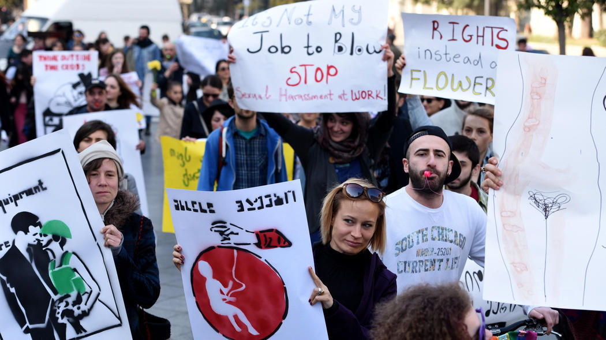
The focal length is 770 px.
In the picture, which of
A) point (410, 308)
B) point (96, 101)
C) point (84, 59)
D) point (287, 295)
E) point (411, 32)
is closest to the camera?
point (410, 308)

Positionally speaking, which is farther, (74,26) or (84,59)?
(74,26)

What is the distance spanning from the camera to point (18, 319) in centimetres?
301

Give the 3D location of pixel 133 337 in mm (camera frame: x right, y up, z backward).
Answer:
(-743, -735, -3383)

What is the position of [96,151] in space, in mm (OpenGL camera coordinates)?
(-951, 85, -3553)

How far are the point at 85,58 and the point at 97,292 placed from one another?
21.6ft

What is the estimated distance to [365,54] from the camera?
4969 mm

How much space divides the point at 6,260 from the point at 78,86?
6.18 m

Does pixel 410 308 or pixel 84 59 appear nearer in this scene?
pixel 410 308

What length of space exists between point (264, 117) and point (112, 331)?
244cm

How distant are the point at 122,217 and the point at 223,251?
0.59 meters

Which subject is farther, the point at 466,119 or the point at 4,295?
the point at 466,119

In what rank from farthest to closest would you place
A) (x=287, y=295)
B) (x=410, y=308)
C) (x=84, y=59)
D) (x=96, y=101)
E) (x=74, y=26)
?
(x=74, y=26) > (x=84, y=59) > (x=96, y=101) > (x=287, y=295) > (x=410, y=308)

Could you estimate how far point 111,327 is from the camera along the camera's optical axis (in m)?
3.11

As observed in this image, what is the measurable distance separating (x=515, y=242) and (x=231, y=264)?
1.15m

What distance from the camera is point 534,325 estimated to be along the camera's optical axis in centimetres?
331

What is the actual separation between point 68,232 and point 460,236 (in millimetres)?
1734

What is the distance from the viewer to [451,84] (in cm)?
498

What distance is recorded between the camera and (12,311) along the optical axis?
3.01 meters

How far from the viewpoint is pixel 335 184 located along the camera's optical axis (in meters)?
4.73

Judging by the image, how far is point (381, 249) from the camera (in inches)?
129

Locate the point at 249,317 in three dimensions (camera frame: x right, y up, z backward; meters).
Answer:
(-0.21, -0.57, -3.00)

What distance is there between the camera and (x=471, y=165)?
15.0 feet
